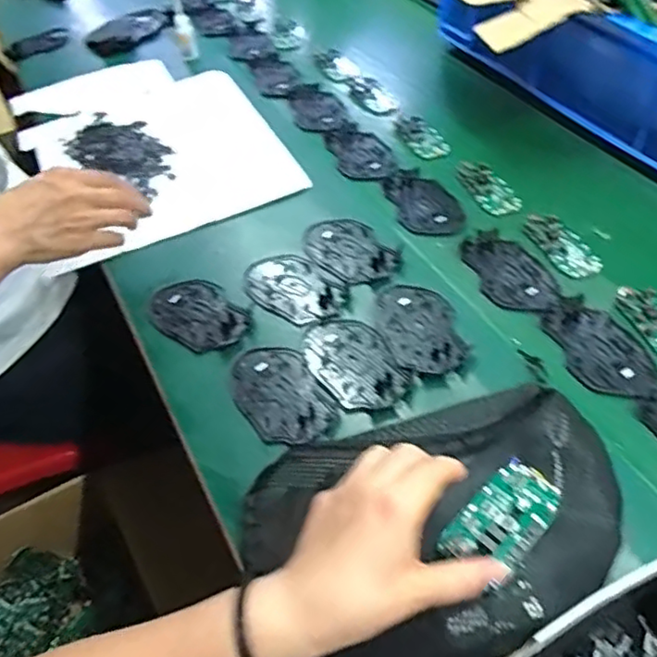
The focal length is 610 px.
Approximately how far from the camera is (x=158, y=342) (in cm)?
60.4

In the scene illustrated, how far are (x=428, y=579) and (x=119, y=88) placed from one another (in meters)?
0.83

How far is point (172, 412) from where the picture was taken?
555 mm

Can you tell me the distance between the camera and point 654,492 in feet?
1.61

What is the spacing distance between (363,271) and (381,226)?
0.07 metres

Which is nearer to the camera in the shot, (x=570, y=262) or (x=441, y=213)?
(x=570, y=262)

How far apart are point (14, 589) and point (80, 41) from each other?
2.849ft

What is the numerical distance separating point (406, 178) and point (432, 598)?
20.56 inches

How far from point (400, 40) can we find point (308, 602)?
70.77 inches

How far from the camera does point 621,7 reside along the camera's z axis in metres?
0.67

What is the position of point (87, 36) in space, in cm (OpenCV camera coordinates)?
(-40.3, -48.8, 102.8)

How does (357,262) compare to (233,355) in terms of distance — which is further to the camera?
(357,262)

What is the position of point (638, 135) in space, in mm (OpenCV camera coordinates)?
(361, -225, 716)

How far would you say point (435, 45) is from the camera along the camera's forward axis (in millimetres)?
996

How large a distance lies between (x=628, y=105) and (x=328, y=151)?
0.36 metres

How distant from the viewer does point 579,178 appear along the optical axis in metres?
0.75

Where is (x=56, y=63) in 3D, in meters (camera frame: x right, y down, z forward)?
(-0.446, -0.435, 1.009)

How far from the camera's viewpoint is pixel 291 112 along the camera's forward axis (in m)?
0.87

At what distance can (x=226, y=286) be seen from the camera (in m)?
0.64

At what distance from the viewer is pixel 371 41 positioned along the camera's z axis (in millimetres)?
1862

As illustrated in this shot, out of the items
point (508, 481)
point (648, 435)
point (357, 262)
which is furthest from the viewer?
point (357, 262)

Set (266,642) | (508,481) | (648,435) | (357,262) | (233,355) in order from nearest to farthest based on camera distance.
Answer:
1. (266,642)
2. (508,481)
3. (648,435)
4. (233,355)
5. (357,262)

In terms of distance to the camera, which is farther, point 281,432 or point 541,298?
point 541,298
